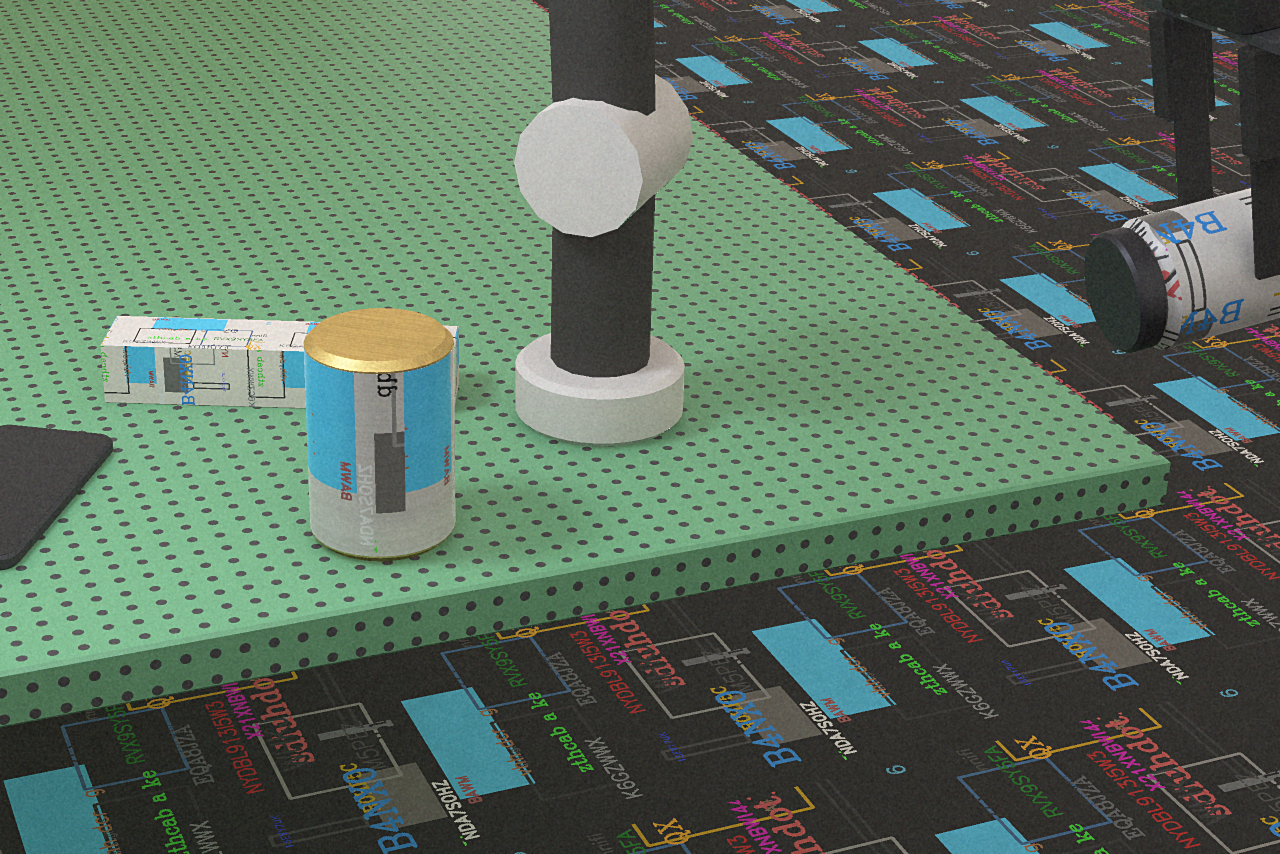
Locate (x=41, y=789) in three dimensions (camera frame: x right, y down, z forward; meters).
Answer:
(-0.551, 0.334, 2.114)

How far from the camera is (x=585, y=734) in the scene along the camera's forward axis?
7.293ft

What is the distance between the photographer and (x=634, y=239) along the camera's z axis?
4.093ft

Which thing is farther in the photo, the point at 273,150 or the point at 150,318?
the point at 273,150

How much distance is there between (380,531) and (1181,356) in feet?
7.004

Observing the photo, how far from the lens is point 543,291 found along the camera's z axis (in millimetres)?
1479

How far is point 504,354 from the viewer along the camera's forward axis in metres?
1.387

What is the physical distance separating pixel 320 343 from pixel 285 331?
0.201m

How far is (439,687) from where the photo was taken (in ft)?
7.517

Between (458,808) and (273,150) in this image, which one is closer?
(273,150)

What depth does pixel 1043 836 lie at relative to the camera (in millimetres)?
2094

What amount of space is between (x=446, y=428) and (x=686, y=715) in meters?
1.161

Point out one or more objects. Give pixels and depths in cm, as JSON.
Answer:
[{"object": "can", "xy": [380, 433], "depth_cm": 111.8}]

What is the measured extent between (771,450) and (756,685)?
1.062 m

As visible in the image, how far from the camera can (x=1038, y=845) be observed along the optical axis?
2.081 metres

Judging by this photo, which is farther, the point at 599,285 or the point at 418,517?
the point at 599,285

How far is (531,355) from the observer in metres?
1.301

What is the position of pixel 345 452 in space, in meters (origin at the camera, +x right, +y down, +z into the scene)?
(-0.144, 0.012, 1.125)
